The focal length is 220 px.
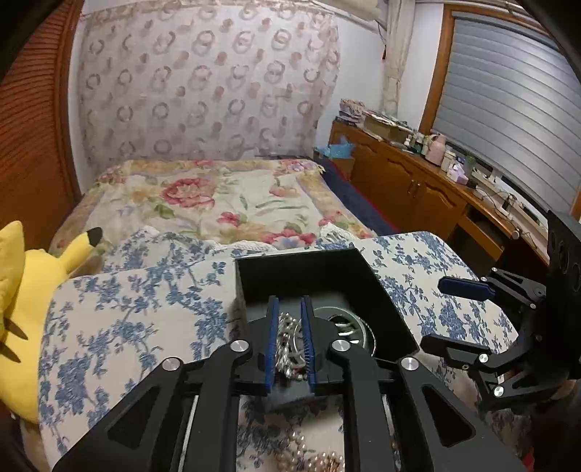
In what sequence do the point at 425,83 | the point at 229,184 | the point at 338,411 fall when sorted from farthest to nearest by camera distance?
the point at 425,83 > the point at 229,184 > the point at 338,411

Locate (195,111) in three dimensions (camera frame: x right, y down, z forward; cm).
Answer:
(-77.0, -110.4, 145.3)

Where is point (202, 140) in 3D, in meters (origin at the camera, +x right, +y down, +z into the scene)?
(-0.751, -0.910, 1.643)

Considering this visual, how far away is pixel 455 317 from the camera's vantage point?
247mm

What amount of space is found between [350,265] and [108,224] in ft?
2.677

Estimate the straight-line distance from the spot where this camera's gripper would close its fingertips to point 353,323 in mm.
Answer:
102

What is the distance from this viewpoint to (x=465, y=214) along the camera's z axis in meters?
0.992

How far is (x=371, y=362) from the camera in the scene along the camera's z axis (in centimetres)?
6.7

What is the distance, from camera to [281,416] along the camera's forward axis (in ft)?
0.473

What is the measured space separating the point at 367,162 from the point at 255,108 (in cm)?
105.1

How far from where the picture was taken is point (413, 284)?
28.7 centimetres

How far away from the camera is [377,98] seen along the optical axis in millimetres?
1745

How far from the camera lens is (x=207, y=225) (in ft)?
2.393

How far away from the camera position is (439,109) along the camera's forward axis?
130.8 centimetres

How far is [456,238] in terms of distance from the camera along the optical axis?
1.146m

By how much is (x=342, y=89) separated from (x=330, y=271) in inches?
87.53

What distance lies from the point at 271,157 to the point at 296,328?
204.0cm

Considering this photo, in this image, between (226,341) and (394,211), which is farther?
(394,211)

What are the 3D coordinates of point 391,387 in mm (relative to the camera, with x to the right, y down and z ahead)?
(36, 50, 62)

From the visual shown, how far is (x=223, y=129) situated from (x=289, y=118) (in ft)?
1.976

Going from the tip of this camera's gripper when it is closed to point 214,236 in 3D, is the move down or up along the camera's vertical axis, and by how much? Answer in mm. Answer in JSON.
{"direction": "up", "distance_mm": 68}

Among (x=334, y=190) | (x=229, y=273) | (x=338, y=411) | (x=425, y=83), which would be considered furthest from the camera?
(x=425, y=83)

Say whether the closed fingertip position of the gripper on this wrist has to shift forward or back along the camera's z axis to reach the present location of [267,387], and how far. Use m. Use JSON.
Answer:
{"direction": "back", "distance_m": 0.065}

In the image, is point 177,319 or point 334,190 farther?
point 334,190

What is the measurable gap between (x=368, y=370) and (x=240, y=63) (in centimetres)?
200.9

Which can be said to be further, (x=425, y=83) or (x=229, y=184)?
(x=425, y=83)

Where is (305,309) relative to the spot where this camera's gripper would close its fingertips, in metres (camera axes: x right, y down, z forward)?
(0.008, -0.005, -0.025)
